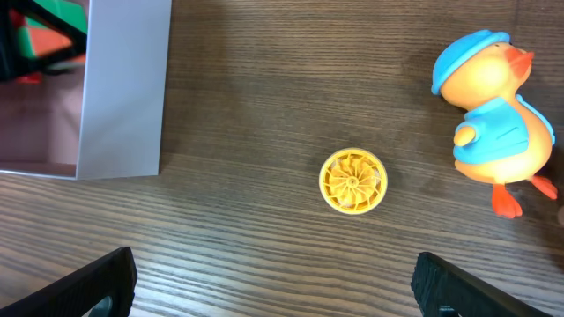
If I'm looking through this camera, how far away is point 401,276?
23.3 cm

Can you tell how far point 322,93 is from the camera?
25.1 cm

what's the real distance point 401,276 to point 267,76
20.7 cm

